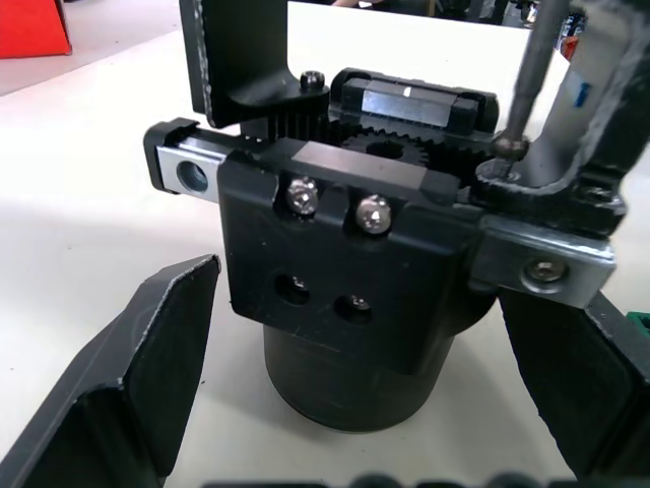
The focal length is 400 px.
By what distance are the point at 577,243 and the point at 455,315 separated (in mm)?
21

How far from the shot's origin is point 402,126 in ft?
0.269

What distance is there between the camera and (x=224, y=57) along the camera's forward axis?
6.6 centimetres

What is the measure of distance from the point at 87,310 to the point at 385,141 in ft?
0.325

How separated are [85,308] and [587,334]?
0.126 metres

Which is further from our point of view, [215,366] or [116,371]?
[215,366]

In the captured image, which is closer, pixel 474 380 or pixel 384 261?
pixel 384 261

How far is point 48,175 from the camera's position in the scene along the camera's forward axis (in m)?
0.173

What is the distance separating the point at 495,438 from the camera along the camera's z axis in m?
0.096

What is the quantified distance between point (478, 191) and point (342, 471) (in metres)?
0.068

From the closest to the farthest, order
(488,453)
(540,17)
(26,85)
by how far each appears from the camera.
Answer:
(540,17)
(488,453)
(26,85)

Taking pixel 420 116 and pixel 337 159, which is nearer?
pixel 337 159

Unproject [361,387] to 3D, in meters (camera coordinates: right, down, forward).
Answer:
(0.008, 0.031, 0.084)

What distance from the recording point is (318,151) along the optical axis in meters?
0.063

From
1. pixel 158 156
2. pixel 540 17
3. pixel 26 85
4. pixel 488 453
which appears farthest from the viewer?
pixel 26 85

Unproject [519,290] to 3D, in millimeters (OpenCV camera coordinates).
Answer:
(30, 7, 61)

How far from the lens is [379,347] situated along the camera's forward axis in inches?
2.59

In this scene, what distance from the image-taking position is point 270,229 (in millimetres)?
61

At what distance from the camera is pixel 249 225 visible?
6.2 centimetres

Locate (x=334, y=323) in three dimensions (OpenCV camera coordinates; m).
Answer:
(0.002, 0.014, 0.066)

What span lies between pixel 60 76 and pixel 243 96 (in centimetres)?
27.5

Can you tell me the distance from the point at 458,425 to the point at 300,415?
0.039 meters

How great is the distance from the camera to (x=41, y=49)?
29.6cm
